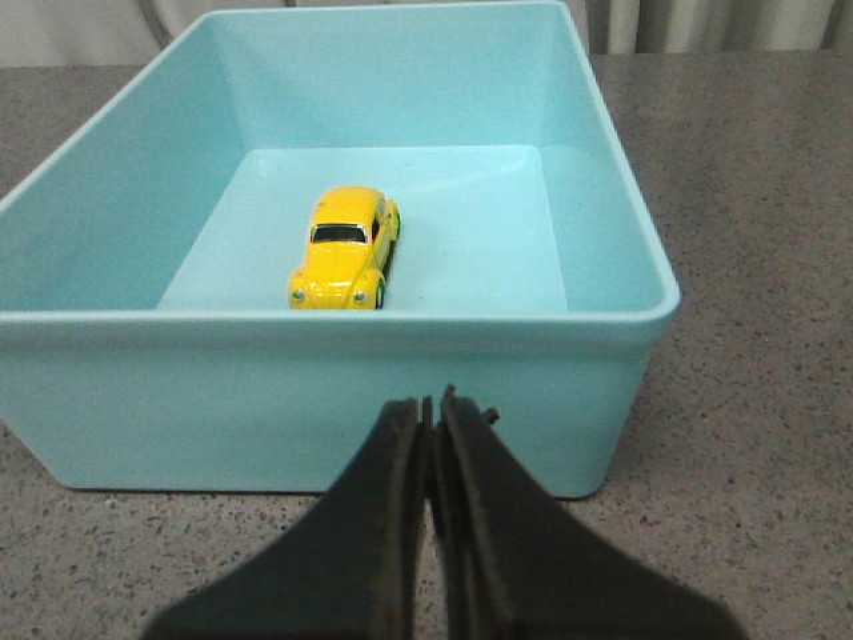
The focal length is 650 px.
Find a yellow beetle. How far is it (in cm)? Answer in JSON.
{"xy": [353, 232], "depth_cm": 34.0}
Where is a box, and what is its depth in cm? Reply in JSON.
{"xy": [161, 367], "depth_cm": 20.6}
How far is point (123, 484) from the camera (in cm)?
26.0
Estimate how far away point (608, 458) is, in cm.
23.7
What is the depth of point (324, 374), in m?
0.205
